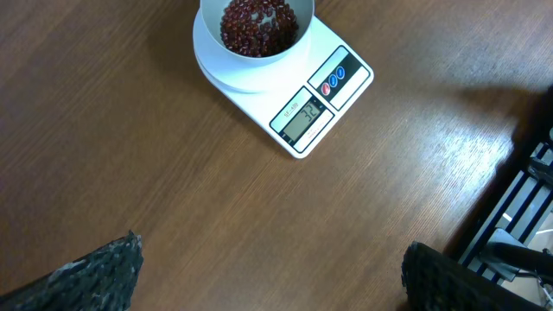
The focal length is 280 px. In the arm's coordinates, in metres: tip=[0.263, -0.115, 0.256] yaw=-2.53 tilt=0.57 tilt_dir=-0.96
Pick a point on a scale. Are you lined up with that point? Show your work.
Scale: pixel (296, 93)
Spot straight below the gripper: (275, 205)
Error right in the picture ≈ 0.026 m
Error up in the picture ≈ 0.139 m
Picture right, in the arm's axes = (cos(yaw), sin(yaw)) = (cos(-2.53), sin(-2.53)) = (-0.819, -0.574)
Picture up, in the arm's axes = (-sin(yaw), cos(yaw)) = (0.574, -0.819)
Move = error right · picture right + error up · picture up = 0.026 · (-0.819, -0.574) + 0.139 · (0.574, -0.819) = (0.058, -0.129) m
Goal = tip + move = (0.263, -0.115) + (0.058, -0.129) = (0.321, -0.244) m
Length of the move = √(0.058² + (-0.129)²) = 0.141 m
Lined up (within 0.02 m)? 0.141 ≥ 0.02, so no
